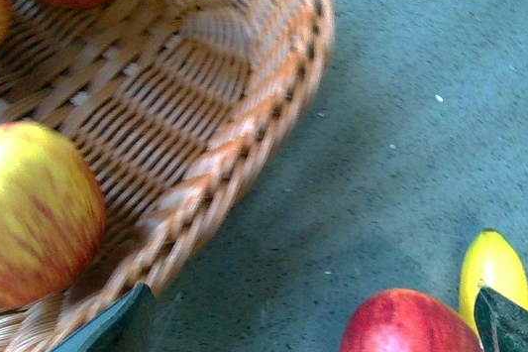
Compared with the spot now at the image centre, does the apple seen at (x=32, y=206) slip out of the picture earlier or later when the camera turns left?
1: later
2: earlier
=> 1
If the robot turned its wrist camera as little as possible so that the basket seen at (x=177, y=82) ended up dead centre, would it turn left or right?
1: left
2: right
=> 1
